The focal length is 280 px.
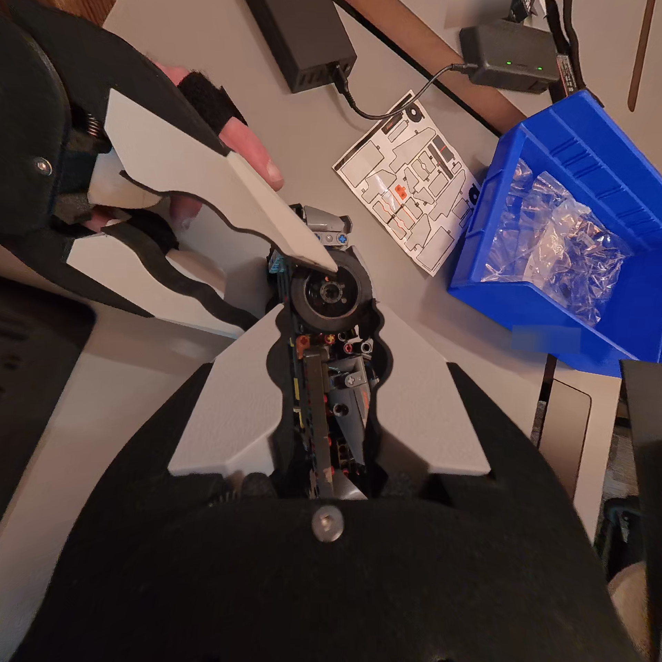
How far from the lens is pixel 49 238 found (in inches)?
4.62

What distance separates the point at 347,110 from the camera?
11.55 inches

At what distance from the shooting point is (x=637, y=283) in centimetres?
39.0

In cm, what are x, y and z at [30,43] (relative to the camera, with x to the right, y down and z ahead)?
(-9.4, -9.0, 8.7)

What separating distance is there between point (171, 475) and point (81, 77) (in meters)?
0.130

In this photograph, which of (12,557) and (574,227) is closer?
(12,557)

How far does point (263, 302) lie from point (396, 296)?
14.5 cm

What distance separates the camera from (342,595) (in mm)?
41

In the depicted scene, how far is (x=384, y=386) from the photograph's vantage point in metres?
0.084

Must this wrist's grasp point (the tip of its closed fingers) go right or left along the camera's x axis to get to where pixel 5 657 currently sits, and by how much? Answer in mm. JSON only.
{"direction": "left", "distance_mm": 224}

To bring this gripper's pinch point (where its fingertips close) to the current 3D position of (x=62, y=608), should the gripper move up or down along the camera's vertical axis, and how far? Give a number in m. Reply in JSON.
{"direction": "down", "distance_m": 0.058}

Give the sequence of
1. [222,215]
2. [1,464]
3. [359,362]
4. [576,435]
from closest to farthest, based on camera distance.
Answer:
1. [222,215]
2. [359,362]
3. [1,464]
4. [576,435]

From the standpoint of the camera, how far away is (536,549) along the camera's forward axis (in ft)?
0.163

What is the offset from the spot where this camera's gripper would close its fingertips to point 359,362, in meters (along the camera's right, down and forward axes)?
(0.016, 0.033, 0.007)

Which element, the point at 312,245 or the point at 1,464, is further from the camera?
the point at 1,464

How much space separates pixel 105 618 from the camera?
39 mm

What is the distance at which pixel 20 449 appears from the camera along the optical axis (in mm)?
190

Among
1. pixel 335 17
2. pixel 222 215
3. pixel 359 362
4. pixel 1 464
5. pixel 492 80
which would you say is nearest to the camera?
pixel 222 215

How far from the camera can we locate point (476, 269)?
28.2 centimetres

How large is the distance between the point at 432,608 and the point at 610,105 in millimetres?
652

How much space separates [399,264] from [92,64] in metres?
0.269

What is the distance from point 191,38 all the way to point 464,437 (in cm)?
36.6

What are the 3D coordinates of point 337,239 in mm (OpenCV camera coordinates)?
(3, -51, 156)

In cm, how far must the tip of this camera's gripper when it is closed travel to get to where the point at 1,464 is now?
24.3

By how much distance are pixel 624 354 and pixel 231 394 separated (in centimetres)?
37.9

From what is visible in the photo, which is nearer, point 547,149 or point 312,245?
point 312,245

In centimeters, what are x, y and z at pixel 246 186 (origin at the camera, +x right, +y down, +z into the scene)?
(-3.3, -5.7, 11.0)
